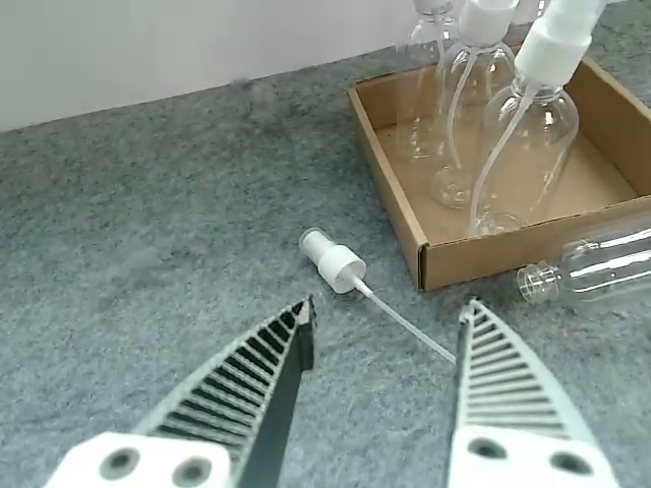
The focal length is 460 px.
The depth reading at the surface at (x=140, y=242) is 31.1 cm.
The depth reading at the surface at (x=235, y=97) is 40.9 cm.
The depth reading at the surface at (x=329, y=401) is 22.3 cm.
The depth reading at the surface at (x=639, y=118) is 26.1 cm.
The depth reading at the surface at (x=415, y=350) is 23.3 cm.
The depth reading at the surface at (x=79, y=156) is 38.6 cm.
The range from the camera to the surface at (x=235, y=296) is 27.1 cm.
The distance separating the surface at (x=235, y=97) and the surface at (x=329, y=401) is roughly 29.0 cm.
